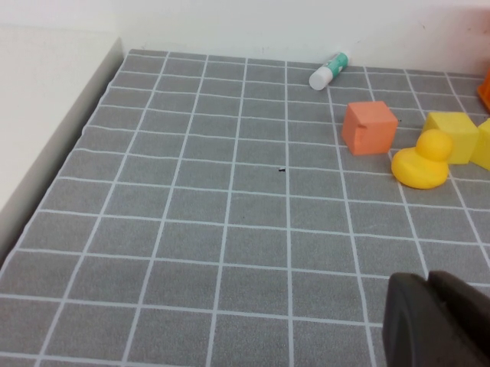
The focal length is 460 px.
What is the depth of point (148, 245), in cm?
34.9
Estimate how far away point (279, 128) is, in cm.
47.6
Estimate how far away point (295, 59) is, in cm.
59.3
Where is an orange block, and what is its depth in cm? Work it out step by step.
Pixel: (370, 122)
Edges: (342, 129), (396, 126)
Size in pixels = sqrt((396 - 342)**2 + (129 - 126)**2) = 54 px
Actual size ~ 5.2 cm
Distance = focal length * actual size / size in pixels = 460 * 5.2 / 54 = 44.3 cm
